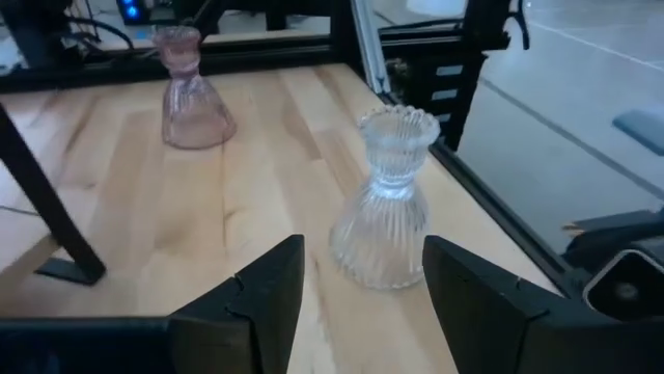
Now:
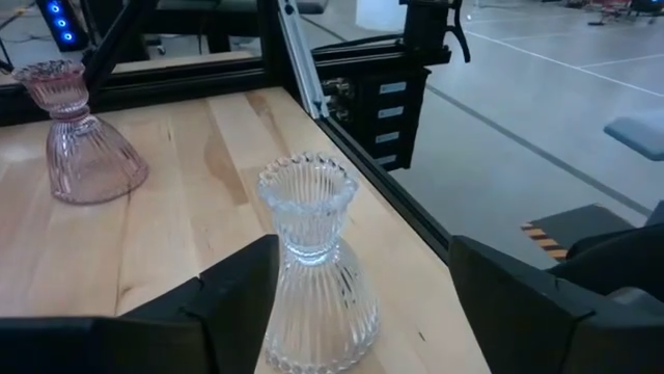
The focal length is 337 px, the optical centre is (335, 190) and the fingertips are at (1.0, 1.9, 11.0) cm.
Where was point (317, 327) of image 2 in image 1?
[387, 251]
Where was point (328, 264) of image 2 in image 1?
[403, 198]
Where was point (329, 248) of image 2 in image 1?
[406, 183]
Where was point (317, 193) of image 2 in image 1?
[407, 134]
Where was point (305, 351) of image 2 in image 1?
[375, 269]
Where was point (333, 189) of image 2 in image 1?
[420, 132]
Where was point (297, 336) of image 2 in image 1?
[371, 255]
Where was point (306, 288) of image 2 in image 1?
[385, 217]
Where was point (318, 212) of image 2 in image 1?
[408, 147]
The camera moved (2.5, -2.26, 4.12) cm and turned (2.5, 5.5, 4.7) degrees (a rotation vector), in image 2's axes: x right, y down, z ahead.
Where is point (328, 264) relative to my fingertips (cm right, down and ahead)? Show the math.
Match in image 1: (403, 198)
Lens distortion: small
Without the rotation = (403, 198) rotated by (-2.5, -5.5, -4.7) degrees = (371, 208)
Disparity in y = 208 - 264 = -56 px
Pixels from centre = 208 - 190 = 18 px
Depth = (focal length * move down - pixels from centre * move ahead) / disparity = (337 * (-2.26) - 18 * 4.12) / (-56) = (-761.62 - 74.16) / (-56) = -835.78 / (-56) = 14.9 cm
Right of the camera = (x - centre x) * depth / focal length = (328 - 335) * 14.9 / 337 = -0.3 cm
Down from the camera = (y - centre y) * depth / focal length = (264 - 190) * 14.9 / 337 = 3.3 cm
Offset = (right, down, depth) - fingertips = (-0.3, 3.3, 14.9) - (1.0, 1.9, 11.0) = (-1.3, 1.4, 3.9) cm
If I closed now, would that point be between the fingertips? no
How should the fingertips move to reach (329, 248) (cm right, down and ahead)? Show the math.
Match in image 1: (406, 183)
Lens distortion: small
Without the rotation = (406, 183) rotated by (-2.5, -5.5, -4.7) degrees = (373, 193)
Disparity in y = 193 - 248 = -55 px
Pixels from centre = 193 - 190 = 3 px
Depth = (focal length * move down - pixels from centre * move ahead) / disparity = (337 * (-2.26) - 3 * 4.12) / (-55) = (-761.62 - 12.36) / (-55) = -773.98 / (-55) = 14.1 cm
Right of the camera = (x - centre x) * depth / focal length = (329 - 335) * 14.1 / 337 = -0.3 cm
Down from the camera = (y - centre y) * depth / focal length = (248 - 190) * 14.1 / 337 = 2.4 cm
Offset = (right, down, depth) - fingertips = (-0.3, 2.4, 14.1) - (1.0, 1.9, 11.0) = (-1.3, 0.5, 3.1) cm
If I closed now, would that point be between the fingertips? no
